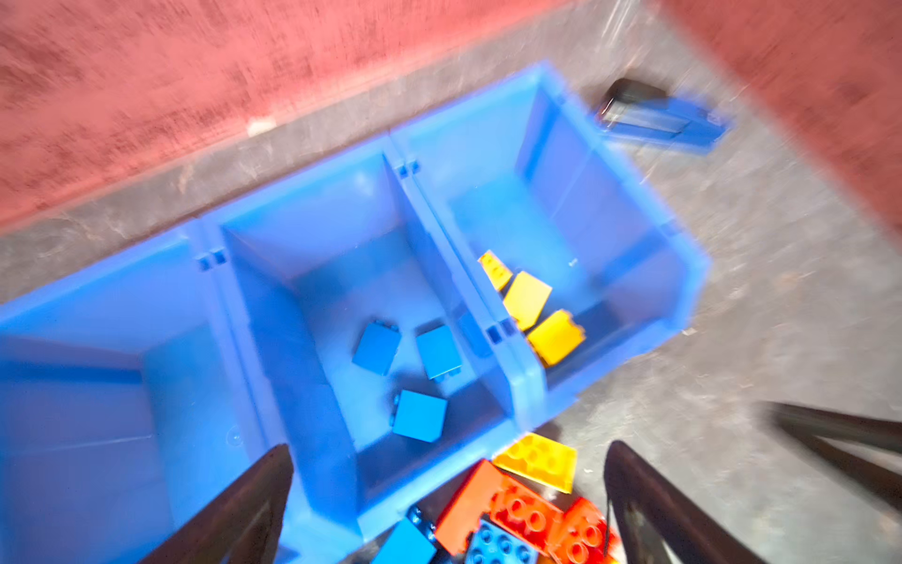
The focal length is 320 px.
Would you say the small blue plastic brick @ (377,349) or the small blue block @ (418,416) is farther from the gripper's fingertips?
small blue plastic brick

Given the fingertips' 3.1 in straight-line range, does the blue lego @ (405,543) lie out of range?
yes

